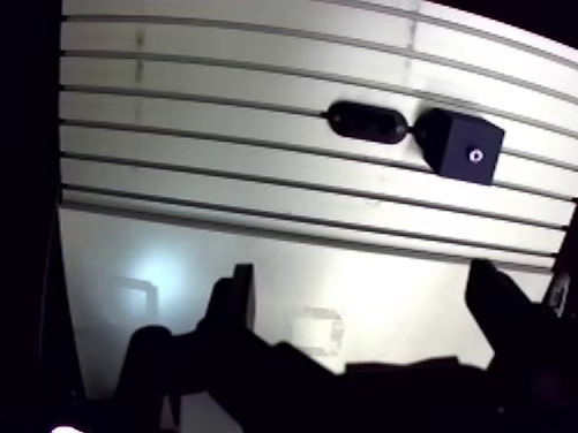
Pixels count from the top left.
What's the distance to the surface at column 172, row 250 from the camera position?
Answer: 63.0 cm
The surface at column 172, row 250 to the surface at column 331, row 122, how far?
Answer: 29.1 cm
does the camera sit more than 40 cm from the surface at column 135, row 82
(Y/N)
Answer: Y
Distance of the surface at column 353, row 319 from the lens?
Answer: 67.5 cm
How far into the scene is the surface at column 444, row 261, counting from the camera?
Answer: 63.2 cm
Tell me how far into the scene the surface at column 65, row 157 sits, measured from the camera.
Answer: 59.0 cm
